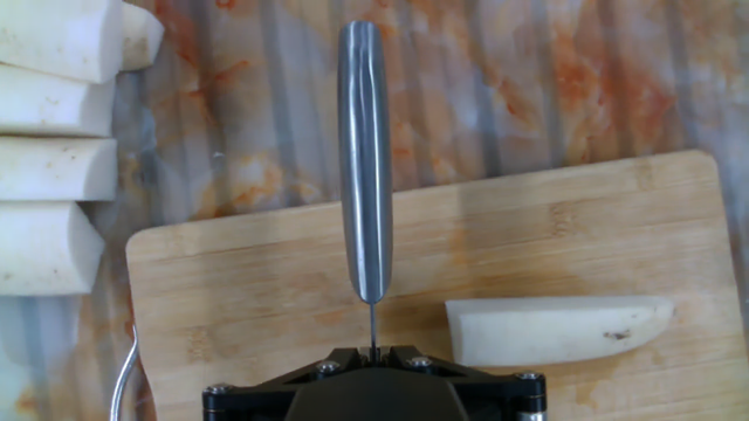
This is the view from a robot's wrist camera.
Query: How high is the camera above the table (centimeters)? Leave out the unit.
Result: 31
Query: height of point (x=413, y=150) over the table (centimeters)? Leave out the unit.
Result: 0
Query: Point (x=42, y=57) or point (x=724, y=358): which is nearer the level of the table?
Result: point (x=724, y=358)
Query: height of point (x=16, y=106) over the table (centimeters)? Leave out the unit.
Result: 4
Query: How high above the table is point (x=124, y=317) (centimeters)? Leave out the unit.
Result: 0
